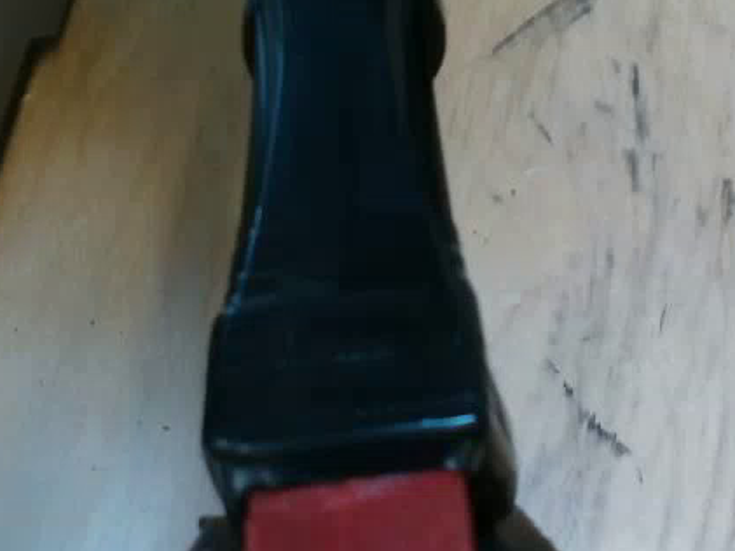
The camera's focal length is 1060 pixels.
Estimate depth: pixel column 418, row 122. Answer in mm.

About 117 millimeters

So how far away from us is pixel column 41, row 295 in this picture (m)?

About 0.293 meters

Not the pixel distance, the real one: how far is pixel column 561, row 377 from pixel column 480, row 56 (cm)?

About 10.5 centimeters

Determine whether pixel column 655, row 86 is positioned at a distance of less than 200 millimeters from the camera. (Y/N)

N

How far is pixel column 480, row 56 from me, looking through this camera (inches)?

About 12.9 inches

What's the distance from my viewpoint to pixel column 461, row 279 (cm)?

About 10.2 centimeters

